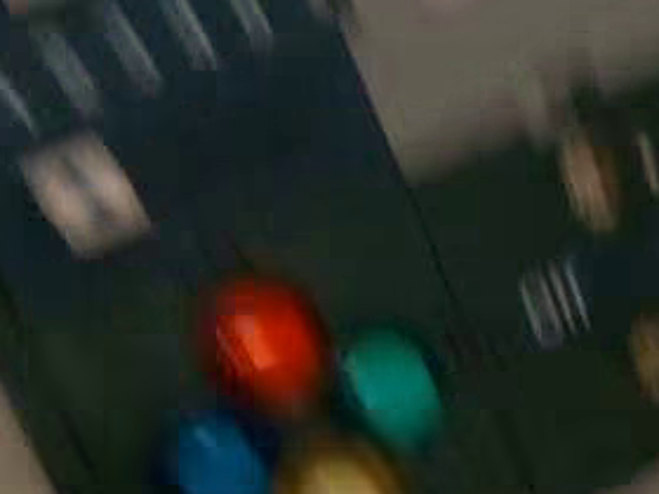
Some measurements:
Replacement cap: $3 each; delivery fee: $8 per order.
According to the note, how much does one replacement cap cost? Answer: $3
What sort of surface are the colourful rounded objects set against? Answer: They are set against a dark, nearly black surface.
Looking at this photo, what's the depth of pixel (631,187)? No need to be exact. Answer: It's 285 millimeters away.
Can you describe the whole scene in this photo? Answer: The photo is a blurry, tilted view of a dark surface with four rounded, glossy objects in red, green, blue and yellow grouped near the bottom. A pale, roughly square patch sits at the left, with light stripes along the top left. Lighter grey-beige areas show at the upper right and lower left corner.
Looking at this photo, what's the depth of the buttons at (304,424)? No need to be exact. Answer: About 256 millimeters.
